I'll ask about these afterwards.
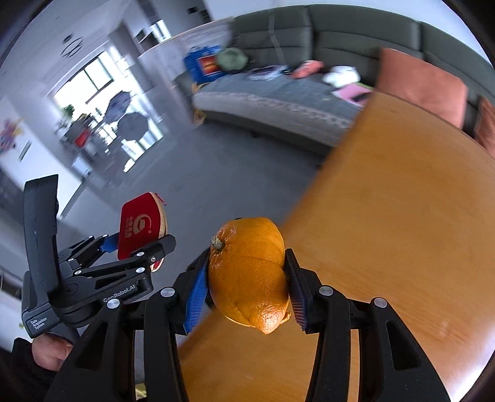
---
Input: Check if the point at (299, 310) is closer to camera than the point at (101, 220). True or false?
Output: True
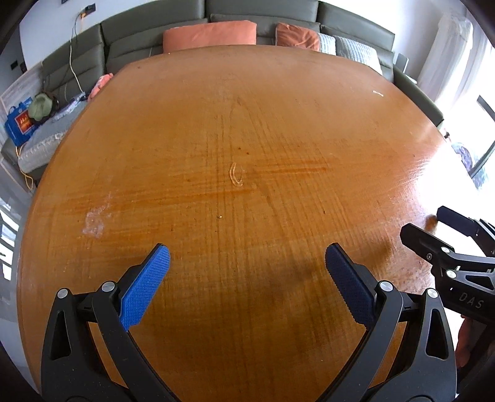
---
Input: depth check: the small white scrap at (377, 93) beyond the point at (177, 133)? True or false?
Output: True
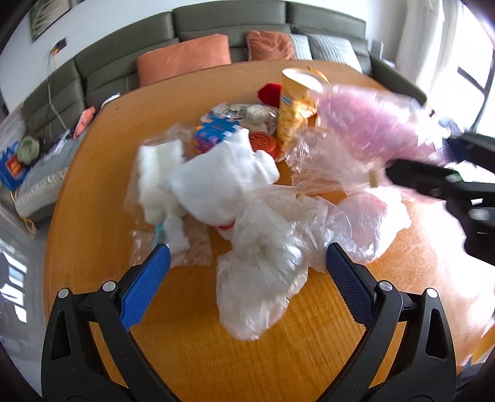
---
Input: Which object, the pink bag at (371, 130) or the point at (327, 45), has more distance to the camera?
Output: point at (327, 45)
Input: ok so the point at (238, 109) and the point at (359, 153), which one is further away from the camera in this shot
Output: point at (238, 109)
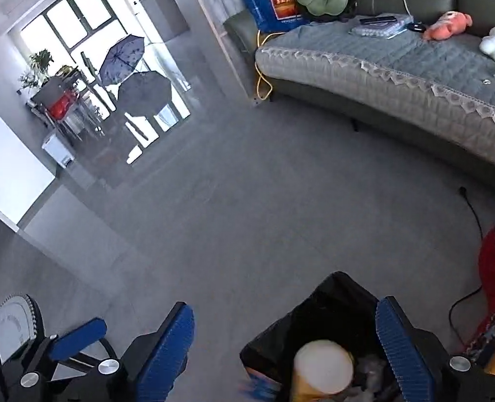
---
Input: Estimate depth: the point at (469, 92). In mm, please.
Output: 617
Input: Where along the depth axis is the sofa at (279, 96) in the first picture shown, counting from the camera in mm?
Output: 861
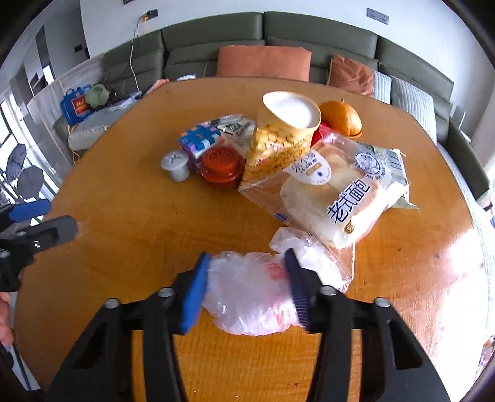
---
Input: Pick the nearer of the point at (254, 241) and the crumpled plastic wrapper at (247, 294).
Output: crumpled plastic wrapper at (247, 294)
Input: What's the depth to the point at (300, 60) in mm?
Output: 779
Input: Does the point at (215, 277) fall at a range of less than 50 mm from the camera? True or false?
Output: False
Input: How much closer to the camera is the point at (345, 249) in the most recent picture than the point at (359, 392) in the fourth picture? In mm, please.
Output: 496
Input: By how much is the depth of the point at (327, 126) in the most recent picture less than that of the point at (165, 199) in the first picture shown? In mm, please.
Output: 1100
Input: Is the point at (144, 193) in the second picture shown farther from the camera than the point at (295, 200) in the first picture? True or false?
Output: False
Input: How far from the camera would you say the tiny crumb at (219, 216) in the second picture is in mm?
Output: 128
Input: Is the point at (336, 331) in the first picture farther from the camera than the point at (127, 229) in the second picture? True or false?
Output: False
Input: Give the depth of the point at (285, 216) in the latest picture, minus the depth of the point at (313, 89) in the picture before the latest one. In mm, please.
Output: -1055
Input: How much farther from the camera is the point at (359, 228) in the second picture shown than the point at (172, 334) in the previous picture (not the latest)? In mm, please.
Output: 36
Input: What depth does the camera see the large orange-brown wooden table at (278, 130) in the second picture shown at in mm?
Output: 183
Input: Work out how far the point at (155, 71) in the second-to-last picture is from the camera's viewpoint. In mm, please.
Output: 3592
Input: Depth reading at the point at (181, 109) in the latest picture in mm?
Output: 304
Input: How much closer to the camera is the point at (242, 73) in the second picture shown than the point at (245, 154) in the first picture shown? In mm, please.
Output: 1043
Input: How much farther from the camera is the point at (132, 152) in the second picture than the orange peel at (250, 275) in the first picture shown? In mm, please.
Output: 67
